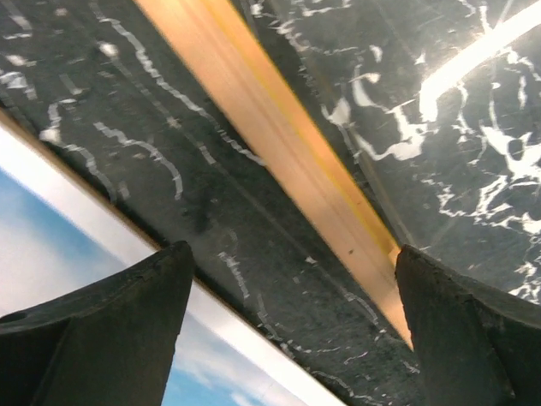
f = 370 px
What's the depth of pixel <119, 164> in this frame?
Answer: Pixel <119, 164> sits about 5.7 inches away.
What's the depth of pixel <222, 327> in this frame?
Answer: Pixel <222, 327> sits about 7.0 inches away.
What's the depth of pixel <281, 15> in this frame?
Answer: Pixel <281, 15> sits about 4.8 inches away.
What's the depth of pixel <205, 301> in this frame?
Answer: Pixel <205, 301> sits about 6.7 inches away.
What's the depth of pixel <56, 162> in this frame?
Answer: Pixel <56, 162> sits about 5.7 inches away.
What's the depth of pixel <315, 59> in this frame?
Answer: Pixel <315, 59> sits about 5.0 inches away.
